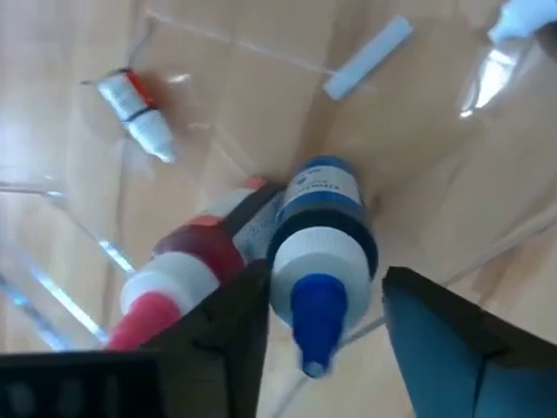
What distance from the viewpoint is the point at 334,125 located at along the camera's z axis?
0.182 meters

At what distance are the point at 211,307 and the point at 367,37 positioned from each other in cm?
14.2

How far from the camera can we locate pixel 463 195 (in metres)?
0.175

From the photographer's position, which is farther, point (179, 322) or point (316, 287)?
point (316, 287)

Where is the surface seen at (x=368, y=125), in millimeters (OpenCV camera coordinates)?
(43, -40, 177)

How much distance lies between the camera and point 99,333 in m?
0.278

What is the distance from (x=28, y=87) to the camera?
225 millimetres

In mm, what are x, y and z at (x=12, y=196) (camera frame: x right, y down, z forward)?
(-177, -8, 257)

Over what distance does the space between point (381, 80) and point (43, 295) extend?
0.274 metres

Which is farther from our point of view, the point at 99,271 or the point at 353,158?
the point at 99,271

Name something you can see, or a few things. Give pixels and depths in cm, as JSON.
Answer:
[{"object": "blue-capped dark food coloring bottle", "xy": [317, 237], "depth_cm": 9.8}]

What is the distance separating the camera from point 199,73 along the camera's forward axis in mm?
192

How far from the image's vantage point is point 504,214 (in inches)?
6.79

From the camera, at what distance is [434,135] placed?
170 millimetres

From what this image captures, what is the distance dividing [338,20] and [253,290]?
0.444ft

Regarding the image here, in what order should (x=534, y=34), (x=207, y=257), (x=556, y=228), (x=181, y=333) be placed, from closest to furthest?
1. (x=181, y=333)
2. (x=207, y=257)
3. (x=534, y=34)
4. (x=556, y=228)

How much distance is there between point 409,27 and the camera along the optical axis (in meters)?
0.159

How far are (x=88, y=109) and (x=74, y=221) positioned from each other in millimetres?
75
